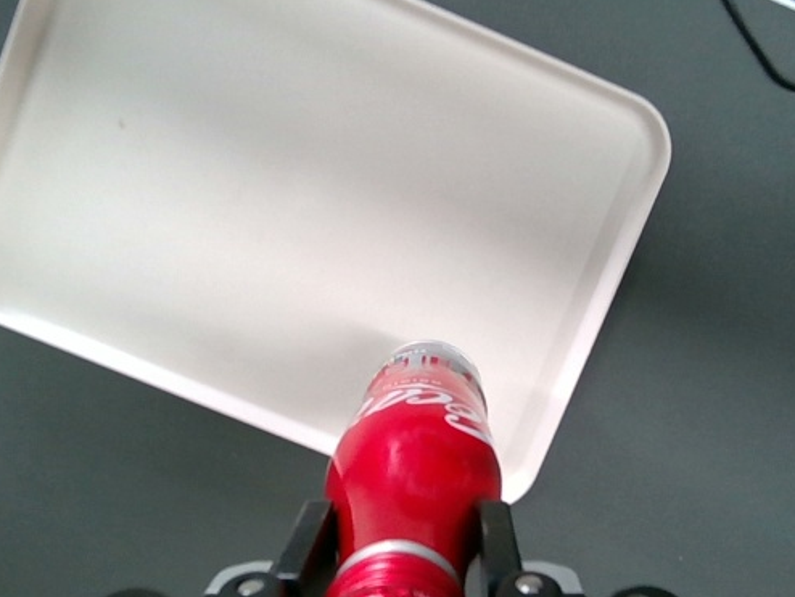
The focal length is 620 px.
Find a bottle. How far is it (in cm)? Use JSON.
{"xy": [411, 483], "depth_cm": 13.8}
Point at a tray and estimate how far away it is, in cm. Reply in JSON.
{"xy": [238, 176], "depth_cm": 36.9}
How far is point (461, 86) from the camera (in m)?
0.368
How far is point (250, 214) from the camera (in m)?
0.371
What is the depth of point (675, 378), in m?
0.387
